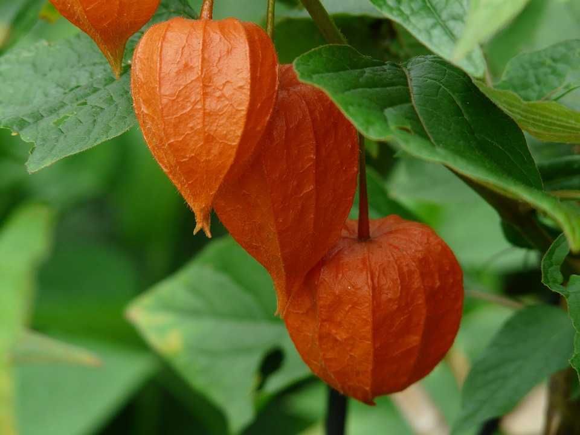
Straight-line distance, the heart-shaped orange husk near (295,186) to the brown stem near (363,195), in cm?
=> 4.3cm
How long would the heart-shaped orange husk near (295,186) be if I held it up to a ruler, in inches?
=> 2.1in
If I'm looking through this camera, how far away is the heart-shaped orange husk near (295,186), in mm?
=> 298mm
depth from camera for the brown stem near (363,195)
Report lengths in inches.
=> 13.2in
